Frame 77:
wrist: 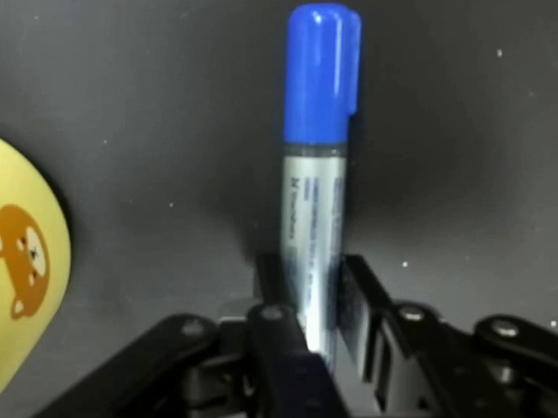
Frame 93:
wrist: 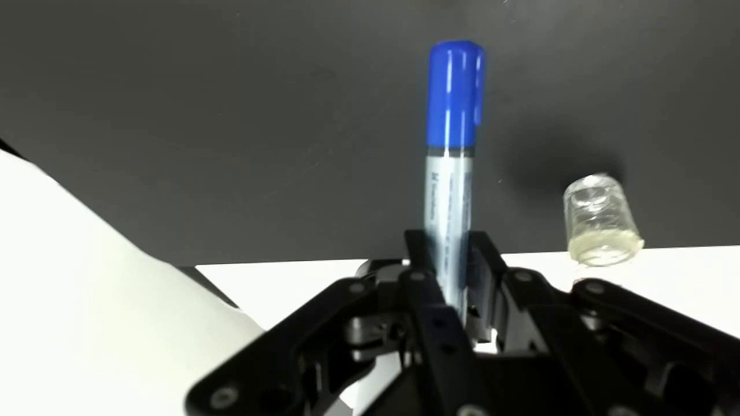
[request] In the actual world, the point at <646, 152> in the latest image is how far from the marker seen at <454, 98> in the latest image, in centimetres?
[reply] 30.2
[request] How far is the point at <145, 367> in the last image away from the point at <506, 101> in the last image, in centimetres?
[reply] 75.0
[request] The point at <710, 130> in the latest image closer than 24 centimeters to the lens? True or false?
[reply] False
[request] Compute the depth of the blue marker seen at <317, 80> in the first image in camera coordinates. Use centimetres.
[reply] 15.3
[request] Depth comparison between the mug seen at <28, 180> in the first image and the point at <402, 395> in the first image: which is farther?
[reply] mug seen at <28, 180> in the first image
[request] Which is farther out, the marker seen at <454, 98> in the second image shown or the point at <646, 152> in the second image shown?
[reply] point at <646, 152> in the second image shown
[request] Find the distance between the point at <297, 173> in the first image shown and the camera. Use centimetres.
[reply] 15.9
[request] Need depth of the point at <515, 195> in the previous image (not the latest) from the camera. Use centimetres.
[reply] 19.1
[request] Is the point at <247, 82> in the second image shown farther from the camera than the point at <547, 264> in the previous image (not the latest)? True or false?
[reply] True
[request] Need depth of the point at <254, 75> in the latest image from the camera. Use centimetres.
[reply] 36.5
